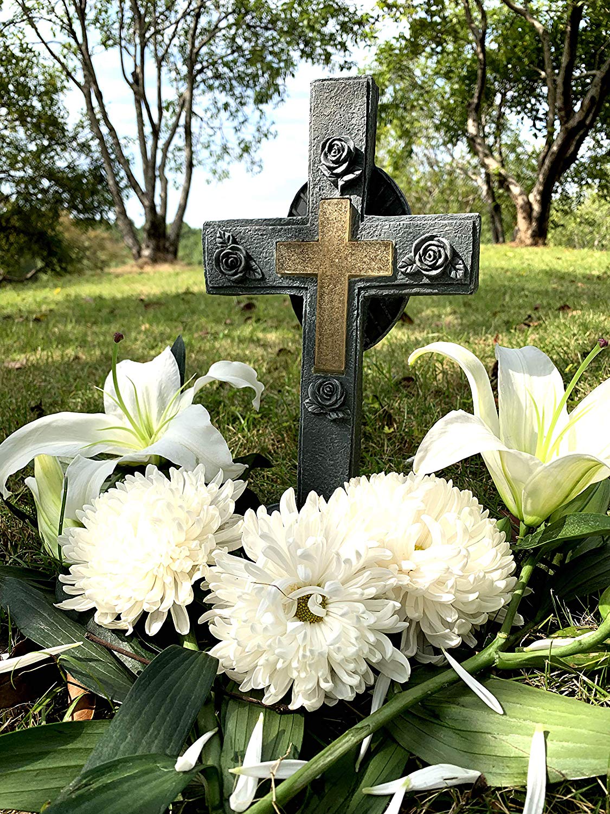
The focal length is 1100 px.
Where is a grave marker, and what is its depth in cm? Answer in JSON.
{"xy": [342, 268], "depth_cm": 69.3}
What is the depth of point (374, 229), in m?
0.682
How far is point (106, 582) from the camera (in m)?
0.558
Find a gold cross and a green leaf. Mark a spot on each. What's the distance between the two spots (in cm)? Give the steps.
Gold cross: pixel (334, 274), depth ≈ 69.6 cm
Green leaf: pixel (159, 706), depth ≈ 52.5 cm
Difference across the image ≈ 24.2 cm
Depth difference = 69.6 - 52.5 = 17.1 cm
Total distance = sqrt(difference across the image^2 + depth difference^2) = sqrt(24.2^2 + 17.1^2) = 29.6 cm
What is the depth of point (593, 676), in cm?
58.3
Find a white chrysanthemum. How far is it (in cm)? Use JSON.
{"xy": [304, 605], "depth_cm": 53.9}
